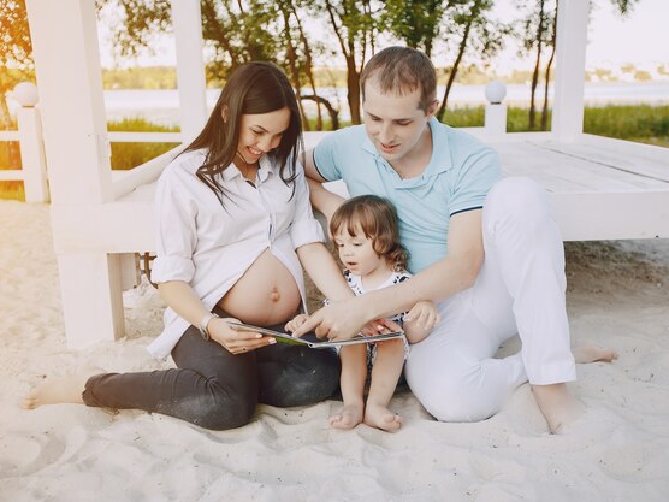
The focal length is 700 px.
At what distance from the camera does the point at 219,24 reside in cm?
758

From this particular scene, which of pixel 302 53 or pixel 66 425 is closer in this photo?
pixel 66 425

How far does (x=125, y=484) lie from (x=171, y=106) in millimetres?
8804

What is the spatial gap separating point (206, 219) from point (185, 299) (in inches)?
9.9

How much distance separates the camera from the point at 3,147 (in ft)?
27.6

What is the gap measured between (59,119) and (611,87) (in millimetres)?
11321

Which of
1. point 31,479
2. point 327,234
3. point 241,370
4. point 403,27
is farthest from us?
point 403,27

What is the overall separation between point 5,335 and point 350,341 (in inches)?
74.7

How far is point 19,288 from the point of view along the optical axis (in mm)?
3896

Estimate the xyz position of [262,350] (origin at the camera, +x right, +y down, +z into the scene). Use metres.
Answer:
(-0.24, 0.33, 2.31)

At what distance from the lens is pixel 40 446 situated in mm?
1958

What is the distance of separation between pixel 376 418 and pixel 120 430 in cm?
74

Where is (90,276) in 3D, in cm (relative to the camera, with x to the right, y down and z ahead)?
(-96, 10, 277)

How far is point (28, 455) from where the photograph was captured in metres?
1.93

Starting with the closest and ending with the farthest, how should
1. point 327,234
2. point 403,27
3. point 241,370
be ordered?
point 241,370 < point 327,234 < point 403,27

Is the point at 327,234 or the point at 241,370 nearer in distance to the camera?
the point at 241,370

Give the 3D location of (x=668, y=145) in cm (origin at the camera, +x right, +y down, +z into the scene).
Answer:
(521, -165, 1087)

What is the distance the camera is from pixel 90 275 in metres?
2.77

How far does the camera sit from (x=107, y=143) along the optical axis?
8.93 feet

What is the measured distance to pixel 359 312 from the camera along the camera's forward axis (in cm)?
202

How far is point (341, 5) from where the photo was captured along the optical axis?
7.69m

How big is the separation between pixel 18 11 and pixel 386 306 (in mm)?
7562

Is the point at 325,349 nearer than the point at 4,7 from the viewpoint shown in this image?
Yes
